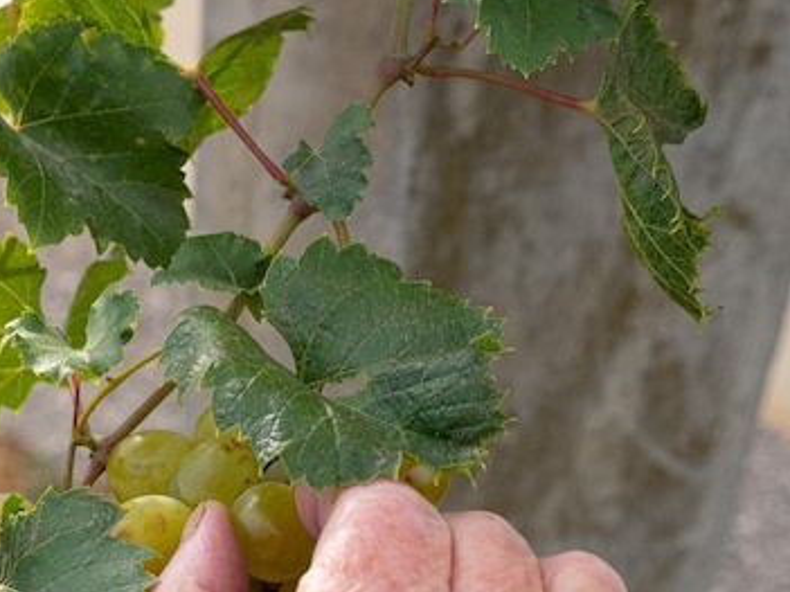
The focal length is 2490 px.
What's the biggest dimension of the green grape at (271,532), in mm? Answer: 21 millimetres end to end.
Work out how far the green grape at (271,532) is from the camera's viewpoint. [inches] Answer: The camera is 20.9 inches from the green grape at (271,532).
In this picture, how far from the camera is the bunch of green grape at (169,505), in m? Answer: It's 0.546 metres away.
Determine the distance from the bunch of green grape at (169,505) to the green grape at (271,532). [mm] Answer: 27 millimetres
